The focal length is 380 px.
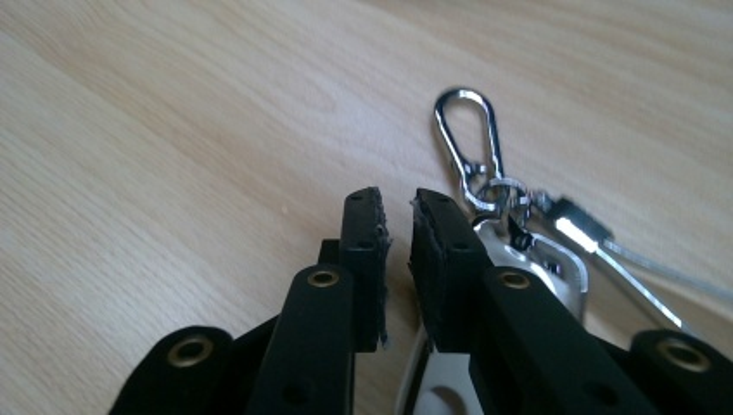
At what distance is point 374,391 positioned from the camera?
10.5 centimetres

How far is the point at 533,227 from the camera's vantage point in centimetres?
11.9

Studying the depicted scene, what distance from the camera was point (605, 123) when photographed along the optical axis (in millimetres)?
130

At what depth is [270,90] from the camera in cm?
13.8

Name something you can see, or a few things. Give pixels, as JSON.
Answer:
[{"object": "key ring", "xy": [484, 185]}]

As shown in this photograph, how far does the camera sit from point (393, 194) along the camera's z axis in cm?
12.3

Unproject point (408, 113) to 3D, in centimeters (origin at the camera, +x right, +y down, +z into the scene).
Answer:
(1.5, -3.3, 13.3)

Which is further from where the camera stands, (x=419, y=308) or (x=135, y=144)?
(x=135, y=144)

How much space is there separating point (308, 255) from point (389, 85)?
0.222ft

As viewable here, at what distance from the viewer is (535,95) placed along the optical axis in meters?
0.13

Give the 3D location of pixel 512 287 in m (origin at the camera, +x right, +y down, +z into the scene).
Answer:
(0.027, 0.015, 0.069)

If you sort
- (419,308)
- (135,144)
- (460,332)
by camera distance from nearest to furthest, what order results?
1. (460,332)
2. (419,308)
3. (135,144)

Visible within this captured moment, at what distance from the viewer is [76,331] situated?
0.11 meters

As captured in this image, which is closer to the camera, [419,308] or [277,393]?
[277,393]

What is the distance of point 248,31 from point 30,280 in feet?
0.37

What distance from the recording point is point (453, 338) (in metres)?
0.08

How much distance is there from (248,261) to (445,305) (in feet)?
0.22

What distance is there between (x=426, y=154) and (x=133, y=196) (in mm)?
99
